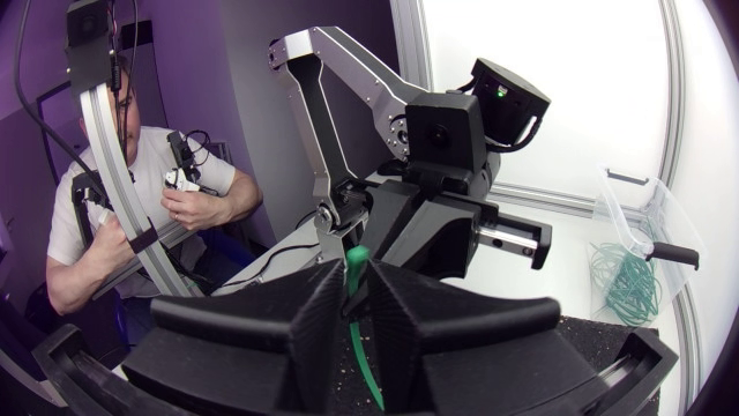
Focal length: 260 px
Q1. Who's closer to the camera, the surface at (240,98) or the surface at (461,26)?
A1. The surface at (461,26).

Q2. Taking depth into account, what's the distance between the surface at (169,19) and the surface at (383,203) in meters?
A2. 2.263 meters.

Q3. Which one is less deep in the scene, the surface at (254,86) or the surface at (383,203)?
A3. The surface at (383,203).

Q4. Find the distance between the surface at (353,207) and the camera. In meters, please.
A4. 0.432 meters.

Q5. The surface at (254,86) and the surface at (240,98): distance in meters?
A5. 0.104 meters.

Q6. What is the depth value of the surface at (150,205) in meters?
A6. 0.487 meters.

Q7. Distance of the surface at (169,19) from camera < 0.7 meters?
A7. No.

